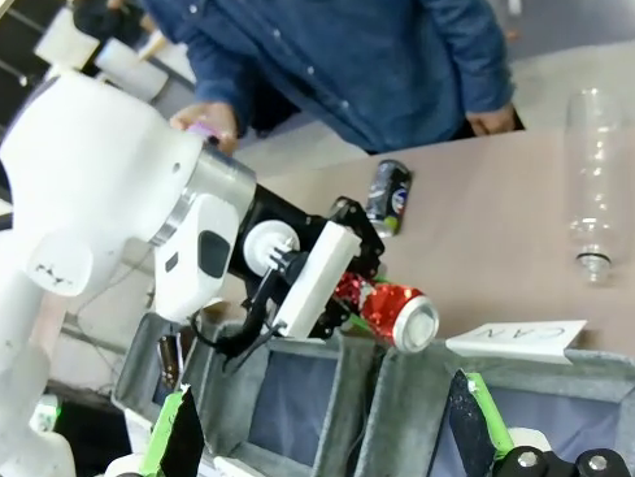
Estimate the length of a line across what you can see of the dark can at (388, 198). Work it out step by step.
Physical span ~ 5.6 cm
Edges: (369, 194), (405, 202)
Apparent span = sqrt((405 - 369)**2 + (202 - 194)**2) = 37 px
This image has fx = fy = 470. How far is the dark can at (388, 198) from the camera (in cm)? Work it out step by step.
Depth = focal length * physical span / apparent span = 470 * 5.6 / 37 = 71.1 cm
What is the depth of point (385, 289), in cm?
40.5
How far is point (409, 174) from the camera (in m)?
0.724
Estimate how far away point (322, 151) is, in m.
2.486
